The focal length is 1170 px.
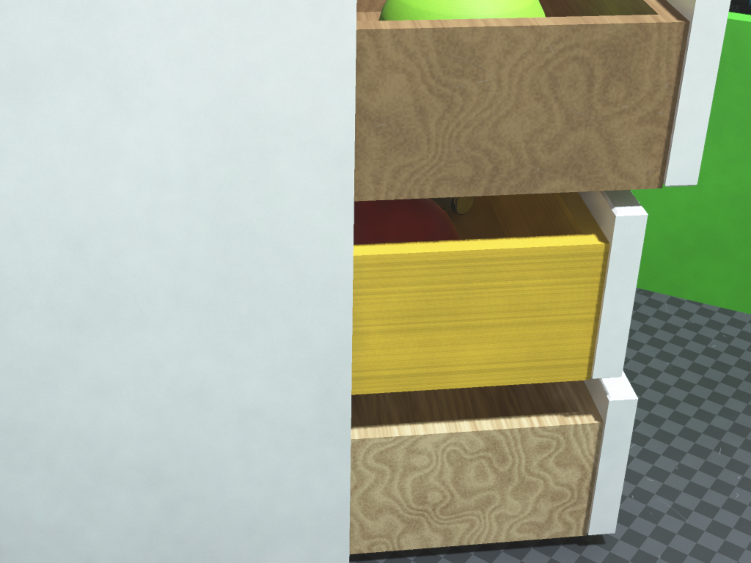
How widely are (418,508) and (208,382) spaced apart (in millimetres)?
115

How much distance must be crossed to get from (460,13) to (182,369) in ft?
0.53

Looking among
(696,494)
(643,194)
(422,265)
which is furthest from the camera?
(643,194)

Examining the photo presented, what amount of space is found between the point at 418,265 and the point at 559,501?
136 mm

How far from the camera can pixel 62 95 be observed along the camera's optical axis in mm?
362

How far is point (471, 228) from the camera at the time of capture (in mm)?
562

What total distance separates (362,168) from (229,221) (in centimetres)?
4.9

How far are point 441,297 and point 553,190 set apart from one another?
5.7 centimetres

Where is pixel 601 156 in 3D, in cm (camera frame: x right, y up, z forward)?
(8.0, 4.4, 41.1)

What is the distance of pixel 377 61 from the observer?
38.2cm

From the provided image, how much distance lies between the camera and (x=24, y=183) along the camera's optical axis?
1.231 ft

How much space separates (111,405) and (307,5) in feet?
0.54

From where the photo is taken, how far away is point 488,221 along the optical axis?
22.39 inches

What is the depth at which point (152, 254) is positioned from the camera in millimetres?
394

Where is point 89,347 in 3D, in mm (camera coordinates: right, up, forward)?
(-101, -23, 410)

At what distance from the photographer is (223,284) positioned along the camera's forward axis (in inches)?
15.91

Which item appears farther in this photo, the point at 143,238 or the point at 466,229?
the point at 466,229

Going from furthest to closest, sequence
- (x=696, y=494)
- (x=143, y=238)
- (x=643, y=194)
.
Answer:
(x=643, y=194), (x=696, y=494), (x=143, y=238)

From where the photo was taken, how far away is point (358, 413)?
1.880ft

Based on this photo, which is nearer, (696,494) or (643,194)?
(696,494)

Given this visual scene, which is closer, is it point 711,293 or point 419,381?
point 419,381

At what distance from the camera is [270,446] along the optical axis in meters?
0.44

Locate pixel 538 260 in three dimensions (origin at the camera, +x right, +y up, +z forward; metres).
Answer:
(0.060, 0.008, 0.430)
